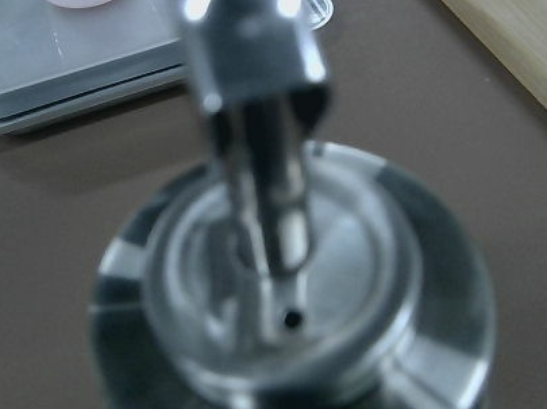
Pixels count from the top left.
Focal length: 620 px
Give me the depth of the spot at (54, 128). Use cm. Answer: I'd estimate 32.7 centimeters.
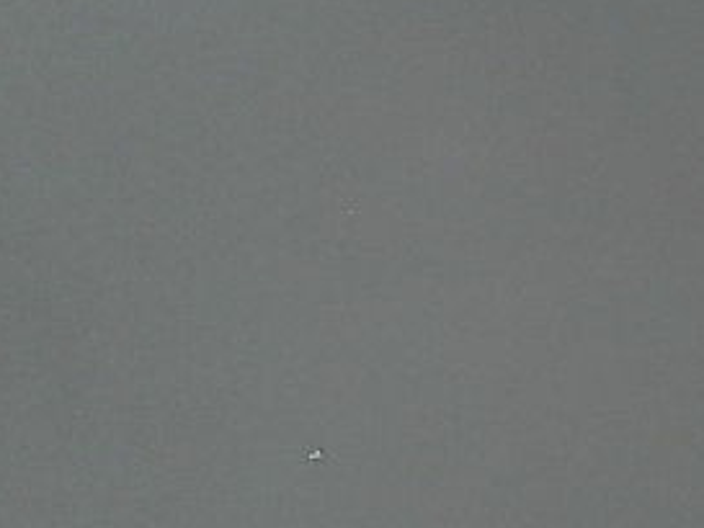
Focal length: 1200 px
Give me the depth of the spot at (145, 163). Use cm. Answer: I'd estimate 34.9 centimeters.
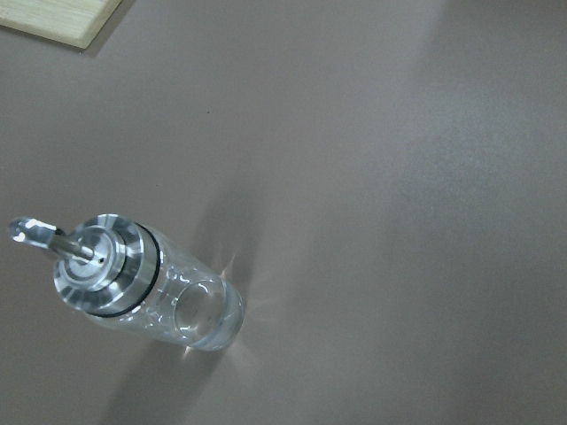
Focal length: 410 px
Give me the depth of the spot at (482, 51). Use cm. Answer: I'd estimate 40.5 centimeters.
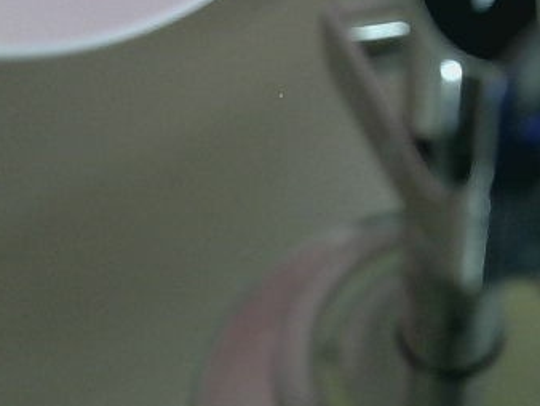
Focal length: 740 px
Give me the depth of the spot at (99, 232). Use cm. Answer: I'd estimate 29.8 centimeters.
